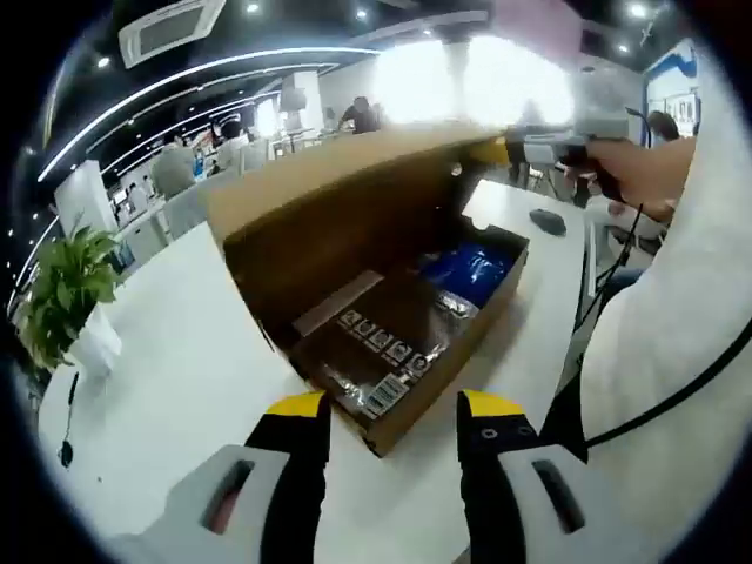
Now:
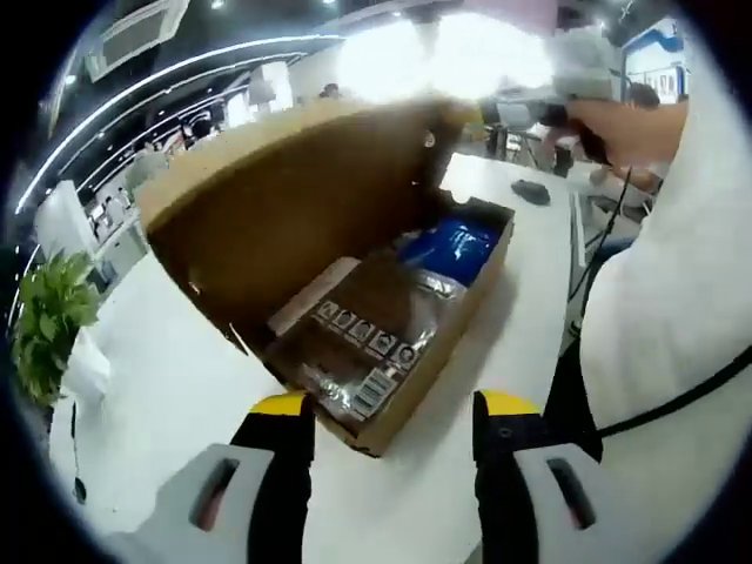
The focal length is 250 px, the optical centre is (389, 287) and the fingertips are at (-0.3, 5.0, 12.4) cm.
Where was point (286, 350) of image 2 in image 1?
[309, 350]
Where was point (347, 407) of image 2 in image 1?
[361, 405]
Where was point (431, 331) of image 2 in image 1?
[444, 345]
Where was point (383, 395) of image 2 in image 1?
[395, 398]
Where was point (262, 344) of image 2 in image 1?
[289, 343]
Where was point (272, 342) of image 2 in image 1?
[297, 341]
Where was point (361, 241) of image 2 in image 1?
[386, 258]
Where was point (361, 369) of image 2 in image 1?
[376, 373]
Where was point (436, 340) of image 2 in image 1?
[447, 353]
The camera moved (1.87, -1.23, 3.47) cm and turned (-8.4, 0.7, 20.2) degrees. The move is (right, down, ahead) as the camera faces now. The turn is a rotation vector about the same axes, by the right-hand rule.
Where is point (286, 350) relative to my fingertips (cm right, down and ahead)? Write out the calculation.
Same point in image 1: (309, 350)
Lens distortion: too large to triangulate
Depth by eye ≈ 19.8 cm
Right of the camera ≈ -8.9 cm
Down from the camera ≈ 5.5 cm
From the fingertips = (right, down, depth) - fingertips = (-8.9, 5.5, 19.8) - (-0.3, 5.0, 12.4) = (-8.6, 0.5, 7.4) cm
If I closed now, would that point be between the fingertips? no
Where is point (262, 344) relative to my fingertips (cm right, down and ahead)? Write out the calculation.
Same point in image 1: (289, 343)
Lens distortion: too large to triangulate
Depth by eye ≈ 20.3 cm
Right of the camera ≈ -11.6 cm
Down from the camera ≈ 5.2 cm
From the fingertips = (right, down, depth) - fingertips = (-11.6, 5.2, 20.3) - (-0.3, 5.0, 12.4) = (-11.3, 0.2, 7.9) cm
If I closed now, would that point be between the fingertips? no
